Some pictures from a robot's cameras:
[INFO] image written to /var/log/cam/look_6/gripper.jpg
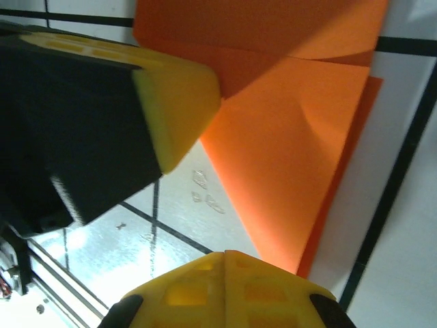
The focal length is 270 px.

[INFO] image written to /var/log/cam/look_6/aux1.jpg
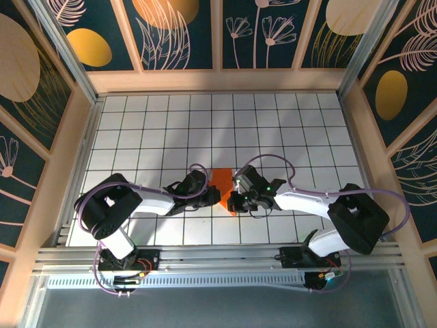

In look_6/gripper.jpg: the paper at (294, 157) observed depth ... 0.097 m
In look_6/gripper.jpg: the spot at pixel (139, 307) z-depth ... 0.060 m
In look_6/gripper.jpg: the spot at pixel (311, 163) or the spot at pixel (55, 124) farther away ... the spot at pixel (311, 163)
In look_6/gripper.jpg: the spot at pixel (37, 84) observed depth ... 0.065 m
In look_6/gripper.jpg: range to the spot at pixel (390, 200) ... 0.085 m
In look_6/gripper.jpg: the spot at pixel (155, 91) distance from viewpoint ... 0.076 m
